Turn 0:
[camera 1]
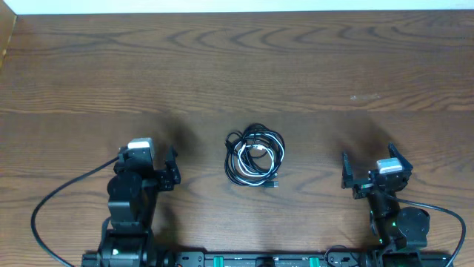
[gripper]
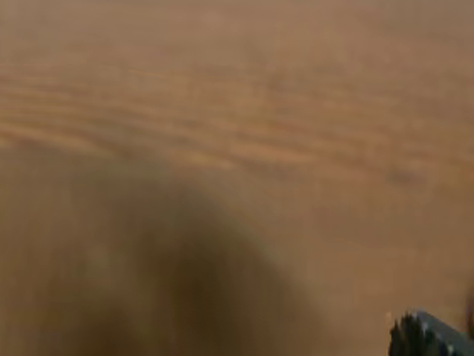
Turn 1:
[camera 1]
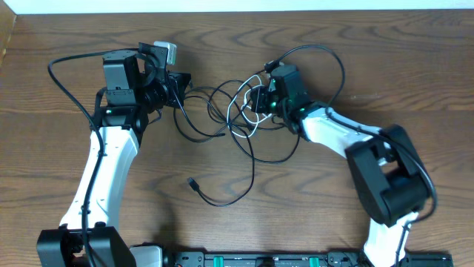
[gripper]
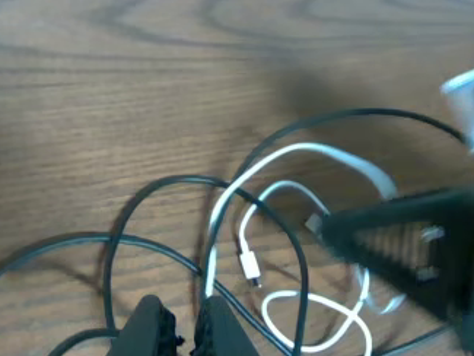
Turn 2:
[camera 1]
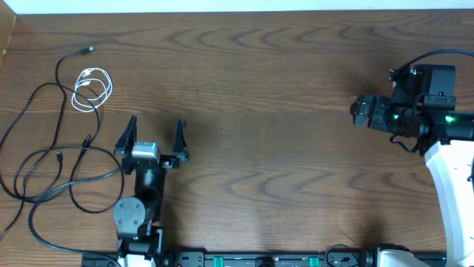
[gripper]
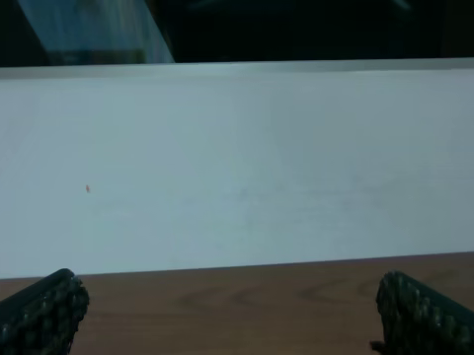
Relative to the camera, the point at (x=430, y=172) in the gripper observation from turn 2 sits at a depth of 61.0 cm.
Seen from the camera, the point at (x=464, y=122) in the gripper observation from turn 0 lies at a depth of 37.2 cm.
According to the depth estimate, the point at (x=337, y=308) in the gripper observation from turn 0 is 28.4 cm from the camera.
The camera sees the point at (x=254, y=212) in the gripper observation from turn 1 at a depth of 35.0 cm.
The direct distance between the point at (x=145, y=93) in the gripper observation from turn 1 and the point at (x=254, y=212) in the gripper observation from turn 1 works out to 12.0 cm.
